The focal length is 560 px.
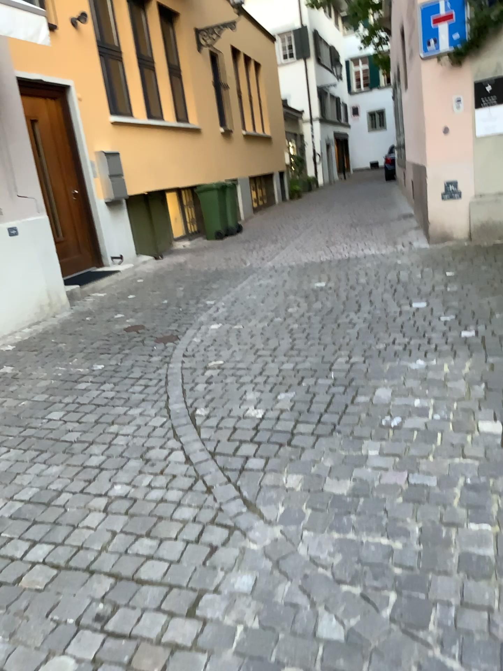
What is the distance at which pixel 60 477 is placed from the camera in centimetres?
264

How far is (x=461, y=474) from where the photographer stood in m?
2.26

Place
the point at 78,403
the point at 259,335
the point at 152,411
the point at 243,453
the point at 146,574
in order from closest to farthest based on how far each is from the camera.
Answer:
the point at 146,574
the point at 243,453
the point at 152,411
the point at 78,403
the point at 259,335

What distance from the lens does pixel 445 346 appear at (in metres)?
3.54

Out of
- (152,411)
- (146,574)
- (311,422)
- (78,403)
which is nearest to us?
(146,574)

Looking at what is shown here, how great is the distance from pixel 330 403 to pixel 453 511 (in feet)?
3.48

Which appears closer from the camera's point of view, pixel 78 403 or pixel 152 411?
pixel 152 411

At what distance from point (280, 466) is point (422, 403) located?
2.83 feet

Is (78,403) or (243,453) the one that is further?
(78,403)

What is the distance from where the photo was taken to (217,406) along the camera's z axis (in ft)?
10.5

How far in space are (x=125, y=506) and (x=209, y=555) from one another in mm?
522

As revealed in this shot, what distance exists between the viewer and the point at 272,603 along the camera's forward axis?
5.76 ft

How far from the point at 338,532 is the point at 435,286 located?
3307 millimetres

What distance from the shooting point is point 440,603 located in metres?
1.68

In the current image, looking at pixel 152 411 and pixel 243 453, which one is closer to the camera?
pixel 243 453

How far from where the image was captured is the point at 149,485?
98.5 inches

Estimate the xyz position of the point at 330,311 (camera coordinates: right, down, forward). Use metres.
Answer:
(0.67, -0.14, 4.64)

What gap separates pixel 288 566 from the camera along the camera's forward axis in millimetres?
1905

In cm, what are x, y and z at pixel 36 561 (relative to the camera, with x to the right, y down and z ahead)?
(-79, 86, 207)

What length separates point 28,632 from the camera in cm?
175

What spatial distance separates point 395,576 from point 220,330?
297 centimetres

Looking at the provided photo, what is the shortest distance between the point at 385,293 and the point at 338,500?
298 centimetres

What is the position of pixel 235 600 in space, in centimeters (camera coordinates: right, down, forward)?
(-5, 87, 178)
